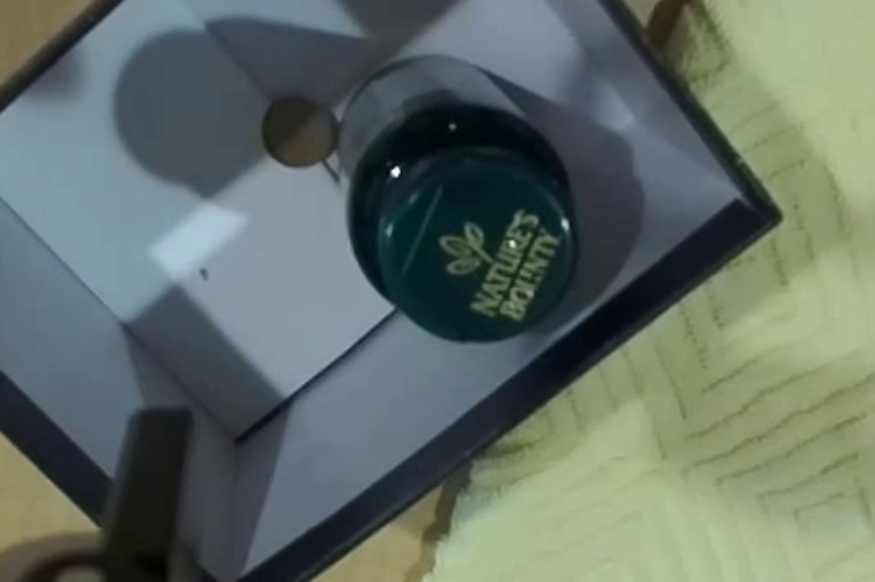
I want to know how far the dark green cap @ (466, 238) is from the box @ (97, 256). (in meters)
approx 0.139 m
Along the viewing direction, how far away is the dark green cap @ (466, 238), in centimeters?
26.1 cm or so.
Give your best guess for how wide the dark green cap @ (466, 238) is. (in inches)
Approximately 1.7 in.
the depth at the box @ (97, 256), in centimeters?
It's about 36.5 cm away.
